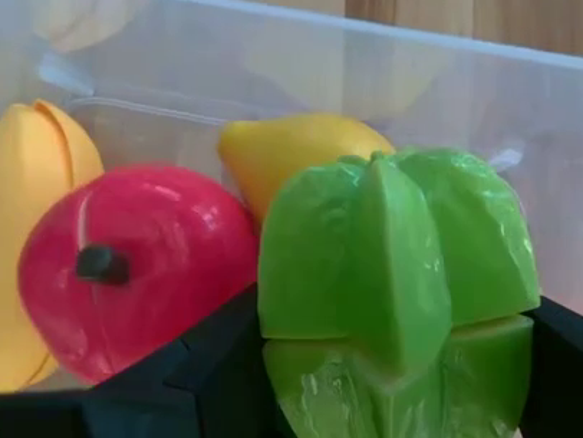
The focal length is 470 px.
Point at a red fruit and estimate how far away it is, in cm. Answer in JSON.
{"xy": [140, 254], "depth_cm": 10.4}
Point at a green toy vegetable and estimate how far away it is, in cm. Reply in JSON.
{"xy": [398, 273], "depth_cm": 7.3}
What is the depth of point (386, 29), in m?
0.156
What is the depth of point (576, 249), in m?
0.158
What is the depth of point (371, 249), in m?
0.075
